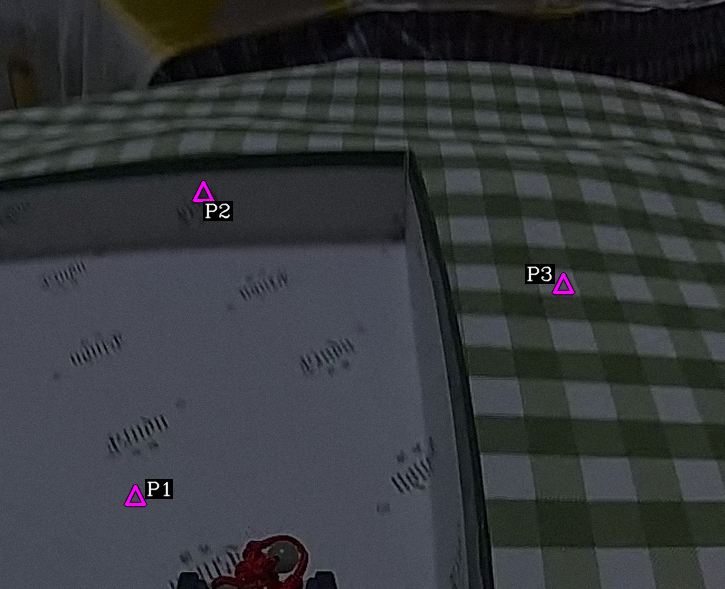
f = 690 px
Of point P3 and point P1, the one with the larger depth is point P3.
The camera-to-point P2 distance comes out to twenty-four centimetres.
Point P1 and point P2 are twelve centimetres apart.
